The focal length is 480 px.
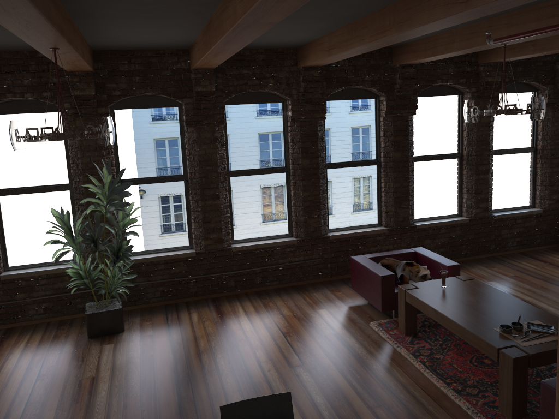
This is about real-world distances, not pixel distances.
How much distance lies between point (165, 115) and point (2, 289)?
3.00 meters

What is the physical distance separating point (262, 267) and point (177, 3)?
4.14 meters

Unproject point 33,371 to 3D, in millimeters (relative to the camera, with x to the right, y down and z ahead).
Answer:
(-2540, 1903, 4995)

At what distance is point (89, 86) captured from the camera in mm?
5826

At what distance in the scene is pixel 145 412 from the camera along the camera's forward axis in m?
4.19

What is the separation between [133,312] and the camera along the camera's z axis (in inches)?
252

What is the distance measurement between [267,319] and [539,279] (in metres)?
3.97

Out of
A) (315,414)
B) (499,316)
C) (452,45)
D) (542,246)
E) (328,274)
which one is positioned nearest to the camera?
(315,414)

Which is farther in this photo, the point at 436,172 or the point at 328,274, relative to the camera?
the point at 436,172

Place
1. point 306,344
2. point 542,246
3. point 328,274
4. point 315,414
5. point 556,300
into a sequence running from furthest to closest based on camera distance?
point 542,246 > point 328,274 > point 556,300 > point 306,344 > point 315,414

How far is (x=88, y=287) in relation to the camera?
5.95 metres

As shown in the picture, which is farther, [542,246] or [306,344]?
[542,246]

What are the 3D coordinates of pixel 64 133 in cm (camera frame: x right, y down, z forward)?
(-165, -41, 371)

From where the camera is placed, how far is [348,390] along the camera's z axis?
14.3 feet

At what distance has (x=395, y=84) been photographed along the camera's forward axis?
707cm

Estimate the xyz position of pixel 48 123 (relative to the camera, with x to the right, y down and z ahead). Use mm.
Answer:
(-1755, -484, 3679)

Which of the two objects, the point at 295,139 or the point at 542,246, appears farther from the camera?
the point at 542,246

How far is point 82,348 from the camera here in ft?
17.9

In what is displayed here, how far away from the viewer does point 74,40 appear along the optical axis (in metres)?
4.18

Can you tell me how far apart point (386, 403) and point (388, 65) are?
15.4 ft

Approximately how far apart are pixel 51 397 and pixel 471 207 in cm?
644

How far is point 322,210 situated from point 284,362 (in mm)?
2713

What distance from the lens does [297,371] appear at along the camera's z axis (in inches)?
186
